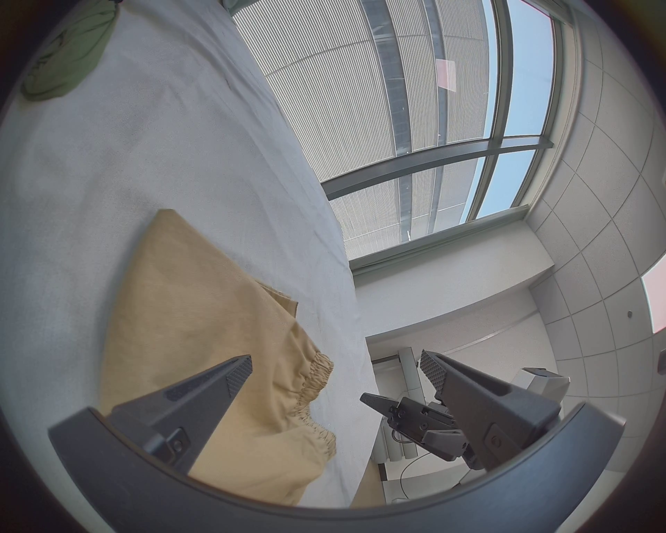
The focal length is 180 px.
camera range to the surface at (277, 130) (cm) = 53
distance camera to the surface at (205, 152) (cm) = 18
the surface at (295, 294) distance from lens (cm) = 33
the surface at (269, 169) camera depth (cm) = 38
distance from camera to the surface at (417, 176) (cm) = 133
